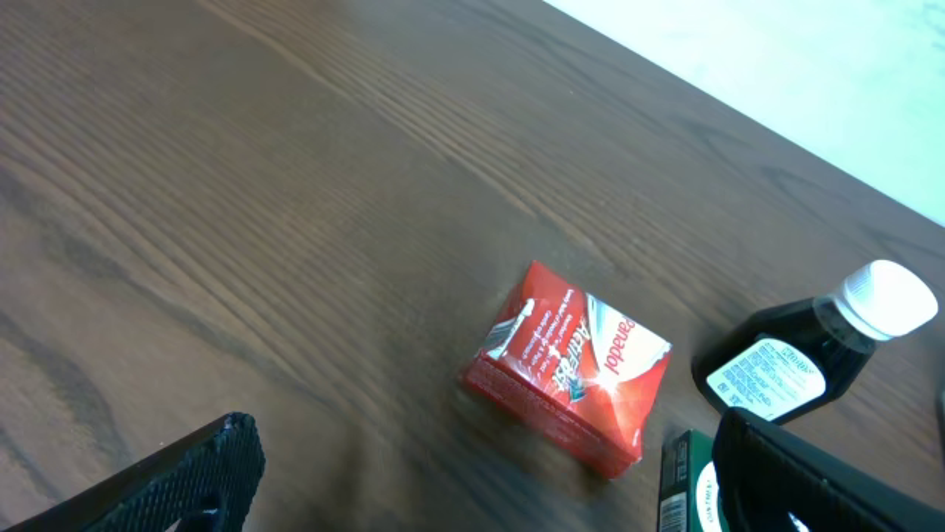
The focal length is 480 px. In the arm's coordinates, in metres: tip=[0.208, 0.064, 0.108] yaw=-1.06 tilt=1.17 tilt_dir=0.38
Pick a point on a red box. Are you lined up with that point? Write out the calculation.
Red box: at (569, 364)
Going straight down, the gripper lands: below the picture
Offset right in the picture ≈ 0.073 m
Offset up in the picture ≈ 0.071 m
Picture right, in the arm's axes = (cos(yaw), sin(yaw)) = (cos(-1.06), sin(-1.06)) = (0.489, -0.872)
Picture up, in the arm's axes = (-sin(yaw), cos(yaw)) = (0.872, 0.489)
Move = offset right × picture right + offset up × picture up = 0.073 × (0.489, -0.872) + 0.071 × (0.872, 0.489) = (0.098, -0.029) m
New position = tip + move = (0.208, 0.064) + (0.098, -0.029) = (0.306, 0.035) m
Distance to move = √(0.098² + (-0.029)²) = 0.102 m
Lined up (within 0.02 m)? 0.102 ≥ 0.02, so no
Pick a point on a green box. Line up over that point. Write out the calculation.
Green box: at (690, 510)
Going straight down, the gripper lands: below the picture
Offset right in the picture ≈ 0.127 m
Offset up in the picture ≈ 0.015 m
Picture right, in the arm's axes = (cos(yaw), sin(yaw)) = (cos(-1.06), sin(-1.06)) = (0.489, -0.872)
Picture up, in the arm's axes = (-sin(yaw), cos(yaw)) = (0.872, 0.489)
Move = offset right × picture right + offset up × picture up = 0.127 × (0.489, -0.872) + 0.015 × (0.872, 0.489) = (0.075, -0.103) m
New position = tip + move = (0.208, 0.064) + (0.075, -0.103) = (0.283, -0.039) m
Distance to move = √(0.075² + (-0.103)²) = 0.127 m
Lined up already (within 0.02 m)? 0.127 ≥ 0.02, so no
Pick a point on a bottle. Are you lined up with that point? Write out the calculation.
Bottle: at (786, 362)
Going straight down, the gripper lands: below the picture
Offset right in the picture ≈ 0.177 m
Offset up in the picture ≈ 0.076 m
Picture right, in the arm's axes = (cos(yaw), sin(yaw)) = (cos(-1.06), sin(-1.06)) = (0.489, -0.872)
Picture up, in the arm's axes = (-sin(yaw), cos(yaw)) = (0.872, 0.489)
Move = offset right × picture right + offset up × picture up = 0.177 × (0.489, -0.872) + 0.076 × (0.872, 0.489) = (0.153, -0.117) m
New position = tip + move = (0.208, 0.064) + (0.153, -0.117) = (0.361, -0.053) m
Distance to move = √(0.153² + (-0.117)²) = 0.193 m
Lined up (within 0.02 m)? 0.193 ≥ 0.02, so no
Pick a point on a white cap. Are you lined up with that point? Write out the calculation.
White cap: at (883, 300)
Going straight down, the gripper lands: below the picture
Offset right in the picture ≈ 0.180 m
Offset up in the picture ≈ 0.079 m
Picture right, in the arm's axes = (cos(yaw), sin(yaw)) = (cos(-1.06), sin(-1.06)) = (0.489, -0.872)
Picture up, in the arm's axes = (-sin(yaw), cos(yaw)) = (0.872, 0.489)
Move = offset right × picture right + offset up × picture up = 0.180 × (0.489, -0.872) + 0.079 × (0.872, 0.489) = (0.157, -0.118) m
New position = tip + move = (0.208, 0.064) + (0.157, -0.118) = (0.365, -0.054) m
Distance to move = √(0.157² + (-0.118)²) = 0.196 m
Lined up (within 0.02 m)? 0.196 ≥ 0.02, so no
